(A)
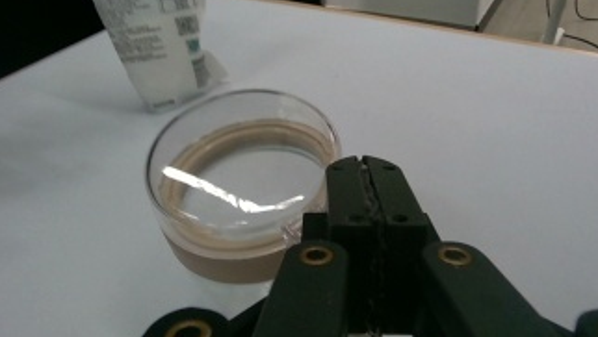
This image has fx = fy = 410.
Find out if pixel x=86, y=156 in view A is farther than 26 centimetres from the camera yes
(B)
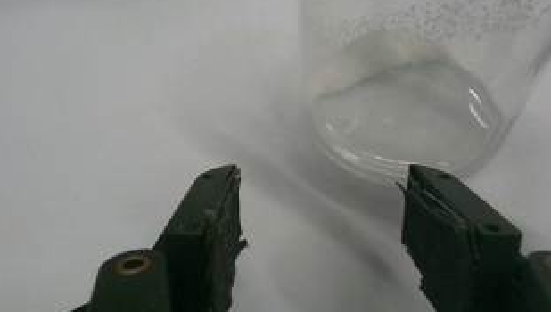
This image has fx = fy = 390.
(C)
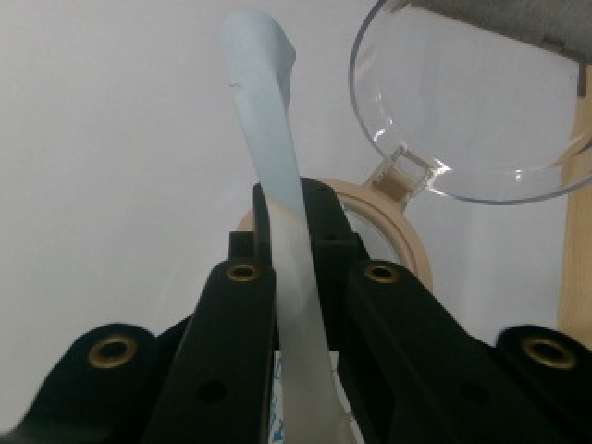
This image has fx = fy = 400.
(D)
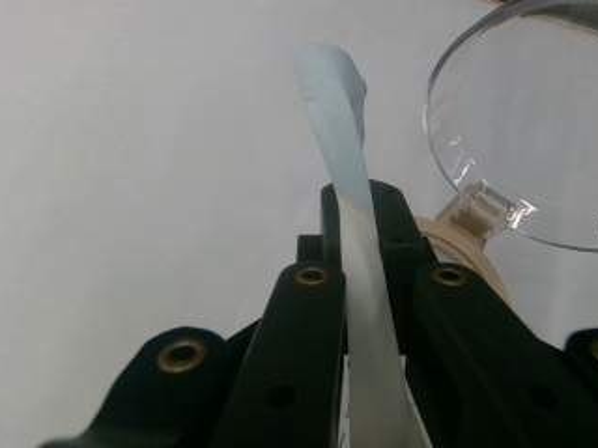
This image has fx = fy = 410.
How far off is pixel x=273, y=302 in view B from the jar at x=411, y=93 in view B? 10.5 centimetres
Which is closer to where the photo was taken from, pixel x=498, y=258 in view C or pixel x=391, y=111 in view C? pixel x=391, y=111 in view C
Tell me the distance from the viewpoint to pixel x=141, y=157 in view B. 15.6 centimetres
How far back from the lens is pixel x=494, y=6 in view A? 185.0 centimetres
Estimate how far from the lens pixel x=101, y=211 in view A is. 30.4 centimetres
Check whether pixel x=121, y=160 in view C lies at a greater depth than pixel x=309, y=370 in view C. yes
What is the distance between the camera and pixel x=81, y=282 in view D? 24.9 centimetres
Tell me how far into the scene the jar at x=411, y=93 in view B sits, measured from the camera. 16.6 centimetres
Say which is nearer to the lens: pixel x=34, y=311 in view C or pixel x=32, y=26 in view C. pixel x=34, y=311 in view C
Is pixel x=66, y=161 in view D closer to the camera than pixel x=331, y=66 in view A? yes
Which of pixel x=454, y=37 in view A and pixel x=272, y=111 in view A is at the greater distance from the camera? pixel x=454, y=37 in view A
